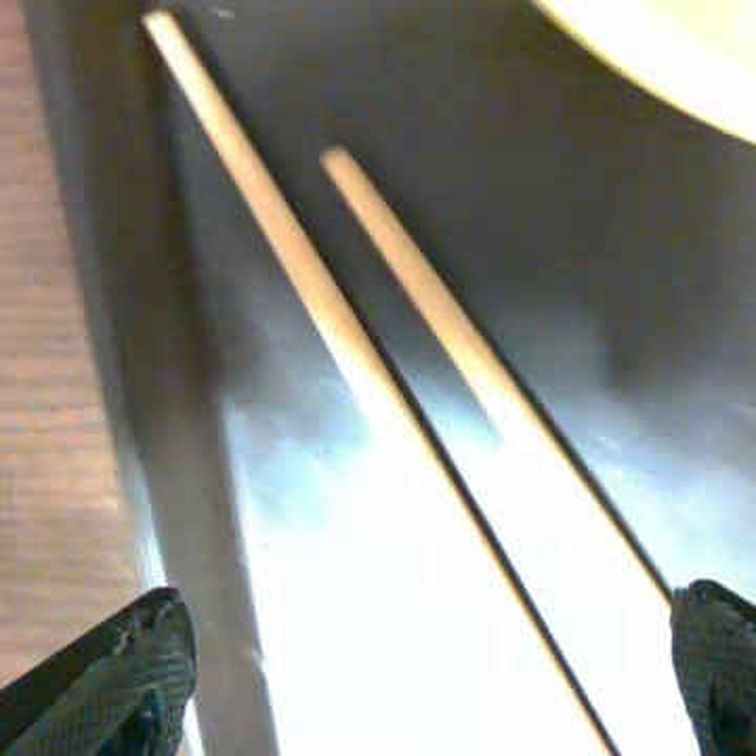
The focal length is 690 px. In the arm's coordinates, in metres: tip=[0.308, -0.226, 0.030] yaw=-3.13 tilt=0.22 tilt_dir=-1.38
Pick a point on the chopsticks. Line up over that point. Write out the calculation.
Chopsticks: pixel (450, 316)
Where the gripper would land: (428, 502)
Offset right in the picture ≈ 0.003 m
Offset up in the picture ≈ 0.037 m
Picture right, in the arm's axes = (cos(yaw), sin(yaw)) = (cos(-3.13), sin(-3.13)) = (-1.000, -0.012)
Picture up, in the arm's axes = (-sin(yaw), cos(yaw)) = (0.012, -1.000)
Move = offset right × picture right + offset up × picture up = 0.003 × (-1.000, -0.012) + 0.037 × (0.012, -1.000) = (-0.003, -0.037) m
Target = tip + move = (0.308, -0.226) + (-0.003, -0.037) = (0.305, -0.263) m
Length of the move = √((-0.003)² + (-0.037)²) = 0.037 m
Lined up before moving (within 0.02 m)? 0.037 ≥ 0.02, so no
